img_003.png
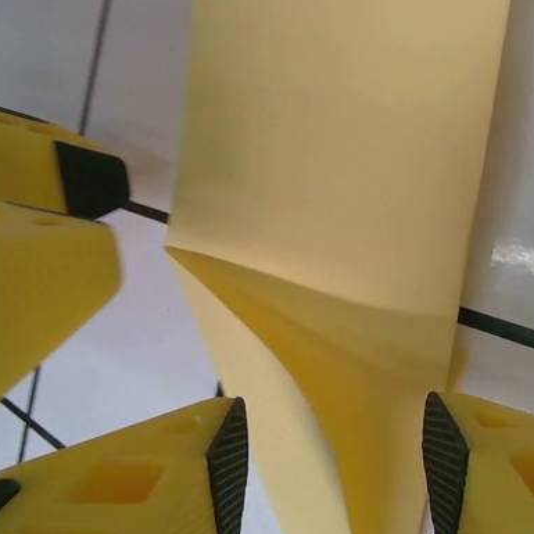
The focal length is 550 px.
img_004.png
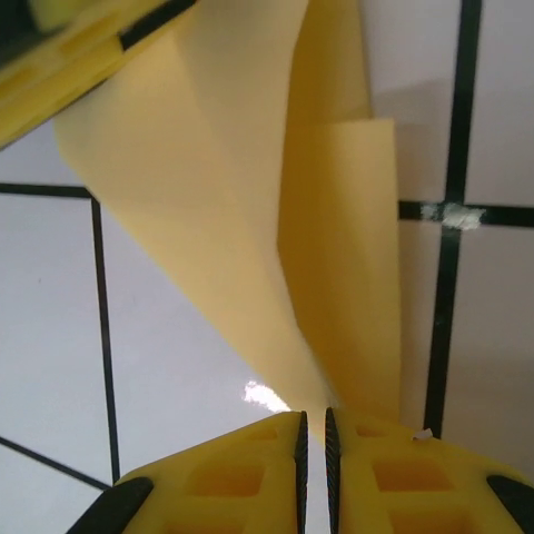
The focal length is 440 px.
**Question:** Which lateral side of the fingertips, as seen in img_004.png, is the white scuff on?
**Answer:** right

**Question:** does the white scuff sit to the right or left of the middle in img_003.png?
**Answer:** right

